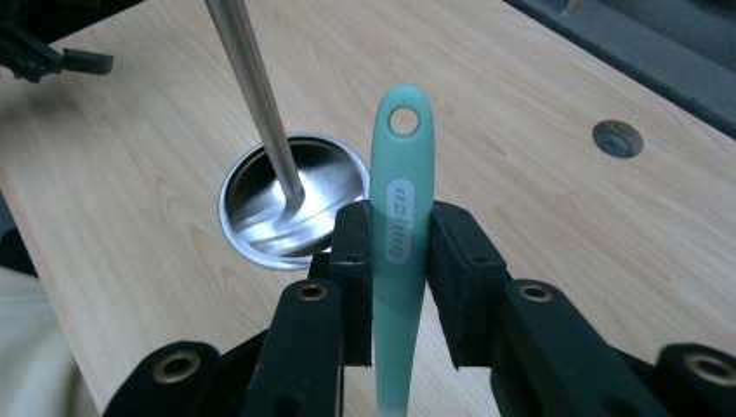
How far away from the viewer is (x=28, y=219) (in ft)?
1.18

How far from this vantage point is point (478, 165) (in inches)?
14.58

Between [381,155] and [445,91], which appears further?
[445,91]

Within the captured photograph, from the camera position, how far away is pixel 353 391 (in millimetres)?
282

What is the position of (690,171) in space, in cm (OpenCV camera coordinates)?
(31.2, -3.7, 36.1)

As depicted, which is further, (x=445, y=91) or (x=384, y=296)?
(x=445, y=91)

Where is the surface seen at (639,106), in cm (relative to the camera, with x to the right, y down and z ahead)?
(29.2, -11.0, 39.9)

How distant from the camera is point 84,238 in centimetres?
34.7

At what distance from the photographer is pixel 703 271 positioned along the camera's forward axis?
31.5cm

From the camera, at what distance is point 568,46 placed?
1.457 ft

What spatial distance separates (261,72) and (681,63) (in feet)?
4.99

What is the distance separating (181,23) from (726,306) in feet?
2.11

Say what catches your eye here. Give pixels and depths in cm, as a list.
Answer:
- handle (400, 235): 10.1 cm

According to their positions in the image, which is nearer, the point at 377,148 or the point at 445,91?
the point at 377,148

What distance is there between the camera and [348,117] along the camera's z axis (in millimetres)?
404

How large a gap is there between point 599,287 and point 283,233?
275 millimetres

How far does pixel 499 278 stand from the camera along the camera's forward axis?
74 millimetres
